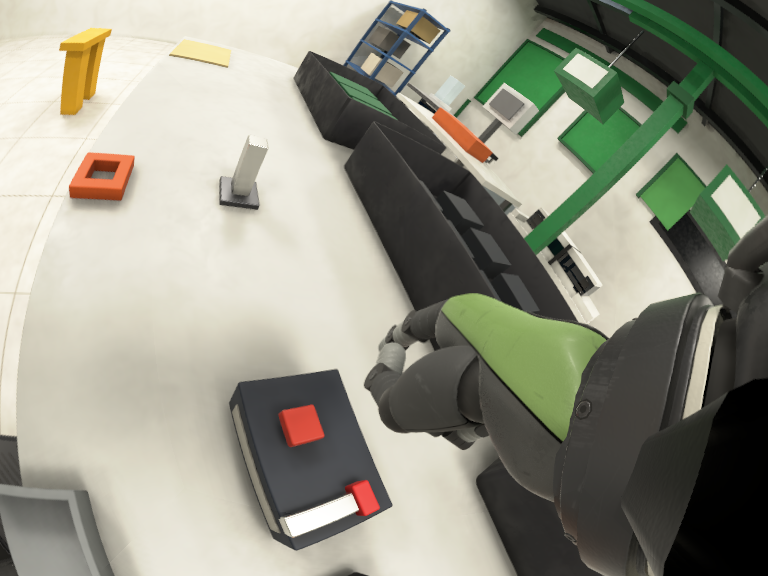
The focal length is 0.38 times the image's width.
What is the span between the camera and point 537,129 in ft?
14.56

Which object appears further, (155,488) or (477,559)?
(477,559)

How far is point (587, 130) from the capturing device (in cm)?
366.3

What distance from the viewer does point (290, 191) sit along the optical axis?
0.47 metres

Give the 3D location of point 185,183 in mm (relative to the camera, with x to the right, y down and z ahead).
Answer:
(-282, -149, 336)

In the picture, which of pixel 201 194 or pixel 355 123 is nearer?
pixel 201 194

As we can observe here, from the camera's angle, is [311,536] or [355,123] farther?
[355,123]

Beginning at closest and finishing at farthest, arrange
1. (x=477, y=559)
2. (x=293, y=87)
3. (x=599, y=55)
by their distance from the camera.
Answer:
1. (x=477, y=559)
2. (x=293, y=87)
3. (x=599, y=55)

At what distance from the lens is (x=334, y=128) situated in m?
0.65

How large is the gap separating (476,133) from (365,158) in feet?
19.93

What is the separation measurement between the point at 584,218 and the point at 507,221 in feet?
14.63

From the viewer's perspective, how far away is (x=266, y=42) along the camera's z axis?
10.382ft

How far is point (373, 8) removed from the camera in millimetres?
3221

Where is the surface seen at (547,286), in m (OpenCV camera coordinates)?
(0.395, -0.004, 0.639)

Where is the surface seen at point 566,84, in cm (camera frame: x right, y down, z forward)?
(204.1, -227.5, 230.2)

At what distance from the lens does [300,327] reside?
0.32 metres

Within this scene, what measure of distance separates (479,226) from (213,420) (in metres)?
0.70

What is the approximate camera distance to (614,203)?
3.53 m

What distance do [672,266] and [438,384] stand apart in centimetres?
503.9

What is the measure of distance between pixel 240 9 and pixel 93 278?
4934 mm

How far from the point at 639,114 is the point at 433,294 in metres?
5.61

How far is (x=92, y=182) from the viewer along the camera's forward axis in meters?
0.22

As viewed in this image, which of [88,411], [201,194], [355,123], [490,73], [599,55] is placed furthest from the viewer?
[490,73]
